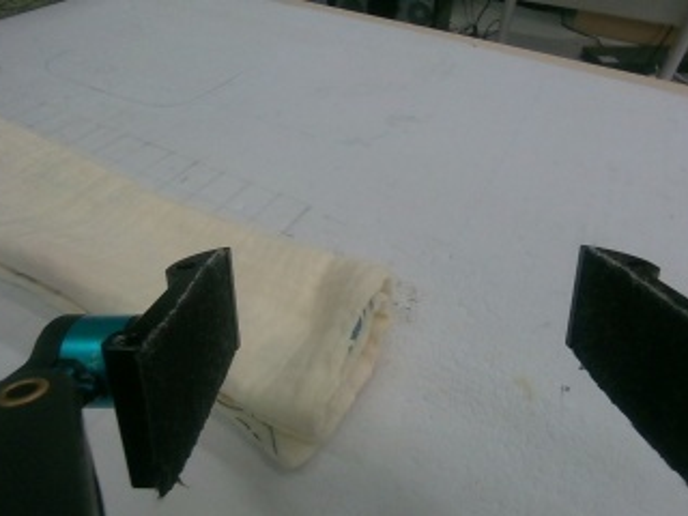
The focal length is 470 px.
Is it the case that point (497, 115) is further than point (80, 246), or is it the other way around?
point (497, 115)

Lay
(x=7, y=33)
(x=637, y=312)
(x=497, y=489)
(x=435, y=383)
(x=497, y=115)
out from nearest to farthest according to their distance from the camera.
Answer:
(x=637, y=312) → (x=497, y=489) → (x=435, y=383) → (x=497, y=115) → (x=7, y=33)

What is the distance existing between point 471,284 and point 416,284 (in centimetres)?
2.5

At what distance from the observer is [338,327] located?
158mm

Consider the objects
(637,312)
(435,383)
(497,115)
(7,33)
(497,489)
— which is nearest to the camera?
(637,312)

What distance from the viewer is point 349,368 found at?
156 mm

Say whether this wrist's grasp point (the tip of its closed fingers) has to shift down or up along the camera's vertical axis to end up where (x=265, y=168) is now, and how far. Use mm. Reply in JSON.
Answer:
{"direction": "up", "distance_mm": 57}

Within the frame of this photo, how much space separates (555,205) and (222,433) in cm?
19.9

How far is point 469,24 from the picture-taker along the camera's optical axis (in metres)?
2.177

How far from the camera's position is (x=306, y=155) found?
0.277 m

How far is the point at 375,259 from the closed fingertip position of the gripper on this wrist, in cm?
10.5

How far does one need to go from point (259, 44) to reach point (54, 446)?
15.86 inches

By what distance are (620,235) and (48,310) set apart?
266mm

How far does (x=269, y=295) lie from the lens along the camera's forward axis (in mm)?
181

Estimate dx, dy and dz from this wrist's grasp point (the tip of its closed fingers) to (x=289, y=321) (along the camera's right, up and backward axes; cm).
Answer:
(-3.1, -1.7, -6.0)

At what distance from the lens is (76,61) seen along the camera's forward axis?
0.367 metres

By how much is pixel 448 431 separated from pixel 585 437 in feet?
0.156

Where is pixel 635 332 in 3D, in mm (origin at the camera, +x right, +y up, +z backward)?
(51, -13, -80)

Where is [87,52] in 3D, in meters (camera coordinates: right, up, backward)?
(-0.208, 0.167, -0.381)

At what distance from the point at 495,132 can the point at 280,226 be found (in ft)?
0.529

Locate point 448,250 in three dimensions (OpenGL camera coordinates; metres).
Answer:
(0.050, 0.004, -0.222)

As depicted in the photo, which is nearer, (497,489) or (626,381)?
(626,381)

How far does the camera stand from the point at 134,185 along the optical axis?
0.737 feet

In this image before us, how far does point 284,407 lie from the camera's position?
0.466ft

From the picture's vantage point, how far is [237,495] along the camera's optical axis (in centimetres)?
14.4

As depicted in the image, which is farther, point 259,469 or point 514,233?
point 514,233

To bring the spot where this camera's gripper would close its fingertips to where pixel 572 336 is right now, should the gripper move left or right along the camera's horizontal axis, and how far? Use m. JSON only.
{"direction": "right", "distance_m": 0.039}
